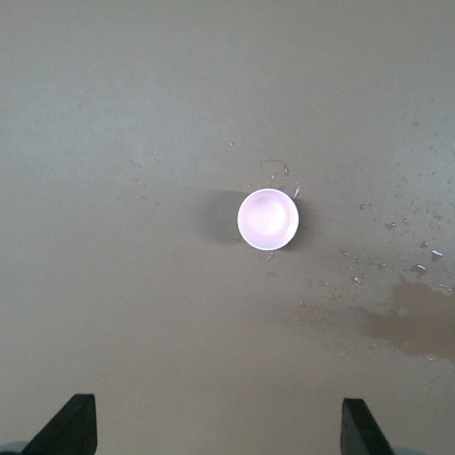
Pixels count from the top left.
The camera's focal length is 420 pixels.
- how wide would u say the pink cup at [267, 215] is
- The pink cup at [267, 215]: about 7.9 cm.
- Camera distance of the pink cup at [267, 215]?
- It's 57.3 cm away.
